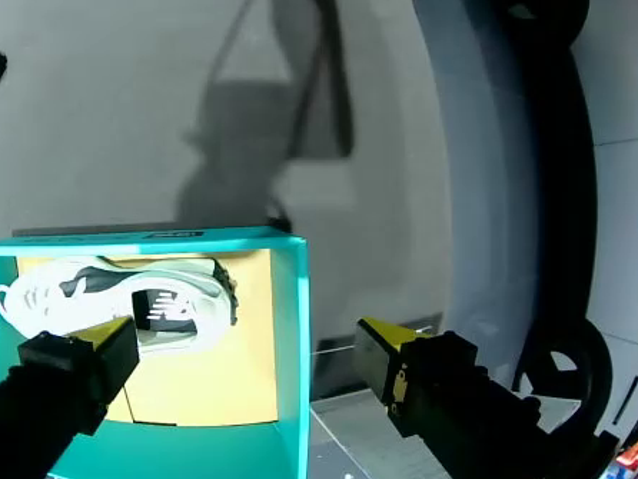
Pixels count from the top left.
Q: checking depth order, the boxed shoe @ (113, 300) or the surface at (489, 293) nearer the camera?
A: Weighing the boxed shoe @ (113, 300) against the surface at (489, 293) for camera distance, the nearer is the boxed shoe @ (113, 300).
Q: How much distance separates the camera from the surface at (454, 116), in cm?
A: The range from the camera to the surface at (454, 116) is 129 centimetres.
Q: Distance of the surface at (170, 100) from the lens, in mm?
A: The depth of the surface at (170, 100) is 310 millimetres.
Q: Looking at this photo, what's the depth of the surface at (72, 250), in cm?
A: From the viewpoint of this photo, the surface at (72, 250) is 18 centimetres away.
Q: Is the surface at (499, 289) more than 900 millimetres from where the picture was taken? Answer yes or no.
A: yes
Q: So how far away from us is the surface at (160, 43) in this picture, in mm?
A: The estimated depth of the surface at (160, 43) from the camera is 295 millimetres.
